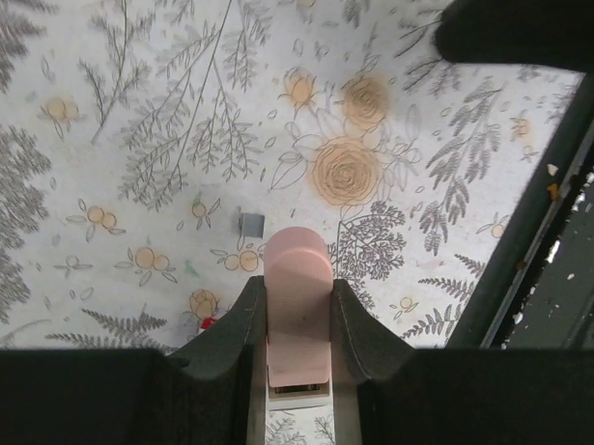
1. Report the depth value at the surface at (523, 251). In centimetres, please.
26.2cm
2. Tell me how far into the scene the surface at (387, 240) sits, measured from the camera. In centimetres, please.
25.4cm
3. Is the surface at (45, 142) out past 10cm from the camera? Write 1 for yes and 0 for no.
1
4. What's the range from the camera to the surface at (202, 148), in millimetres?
239mm
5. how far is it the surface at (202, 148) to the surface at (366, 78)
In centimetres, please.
10.2cm
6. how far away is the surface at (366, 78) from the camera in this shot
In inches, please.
9.3in
